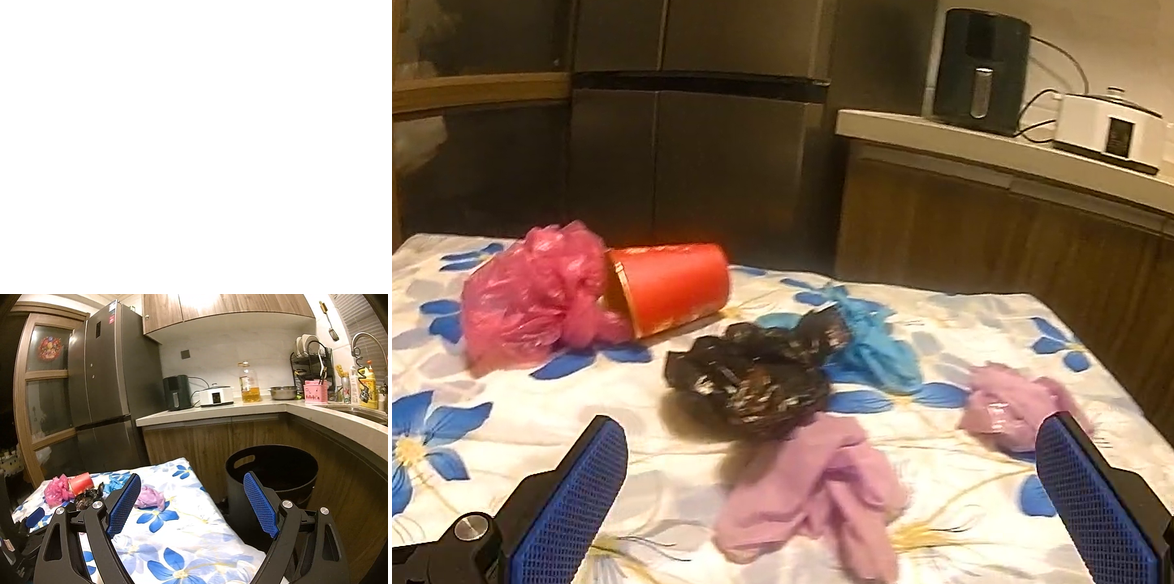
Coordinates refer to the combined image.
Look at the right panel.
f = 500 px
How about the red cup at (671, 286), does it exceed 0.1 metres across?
no
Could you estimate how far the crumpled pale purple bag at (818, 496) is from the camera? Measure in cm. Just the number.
20.7
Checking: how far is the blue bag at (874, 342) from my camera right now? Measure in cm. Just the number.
33.1
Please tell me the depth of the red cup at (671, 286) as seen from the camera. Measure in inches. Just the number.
13.1
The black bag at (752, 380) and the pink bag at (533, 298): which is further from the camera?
pink bag
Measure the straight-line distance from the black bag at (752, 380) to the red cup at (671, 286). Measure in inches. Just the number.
5.0
